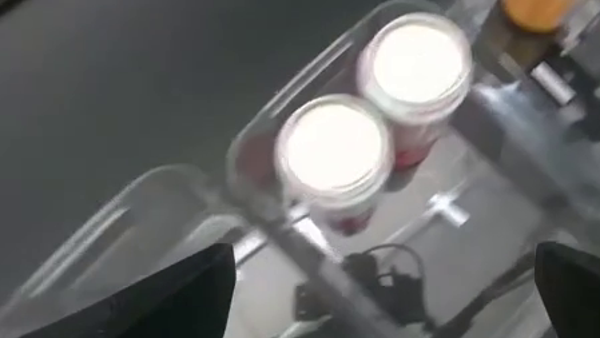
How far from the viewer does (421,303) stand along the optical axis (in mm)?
332

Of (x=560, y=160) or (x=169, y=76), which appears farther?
(x=169, y=76)

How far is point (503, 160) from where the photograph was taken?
0.351 m

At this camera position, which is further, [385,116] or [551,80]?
[551,80]

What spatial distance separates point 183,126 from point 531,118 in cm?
30.3

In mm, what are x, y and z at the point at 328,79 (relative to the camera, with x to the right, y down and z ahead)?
(26, -80, 390)

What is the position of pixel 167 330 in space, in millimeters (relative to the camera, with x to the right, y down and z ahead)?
(-22, 28, 75)

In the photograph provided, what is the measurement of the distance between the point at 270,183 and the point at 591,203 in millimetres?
269

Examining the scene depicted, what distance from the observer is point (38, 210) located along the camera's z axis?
15.49 inches

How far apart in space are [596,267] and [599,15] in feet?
1.290

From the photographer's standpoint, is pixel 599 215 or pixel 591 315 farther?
pixel 599 215

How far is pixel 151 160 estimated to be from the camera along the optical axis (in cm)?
39.1

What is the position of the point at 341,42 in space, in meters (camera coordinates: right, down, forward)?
(0.039, -0.115, 0.397)

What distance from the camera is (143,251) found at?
37.2 centimetres

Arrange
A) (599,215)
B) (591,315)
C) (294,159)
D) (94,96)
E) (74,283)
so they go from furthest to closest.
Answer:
(94,96), (74,283), (599,215), (294,159), (591,315)

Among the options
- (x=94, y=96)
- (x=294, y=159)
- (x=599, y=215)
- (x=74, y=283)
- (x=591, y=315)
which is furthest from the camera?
(x=94, y=96)

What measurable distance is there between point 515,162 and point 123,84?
353 millimetres

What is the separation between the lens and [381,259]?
0.345m

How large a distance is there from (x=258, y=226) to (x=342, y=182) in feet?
0.481

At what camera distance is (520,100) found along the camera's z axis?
36.1cm

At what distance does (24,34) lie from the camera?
0.438 m

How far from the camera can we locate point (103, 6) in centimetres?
43.5

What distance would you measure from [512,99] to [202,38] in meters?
0.285
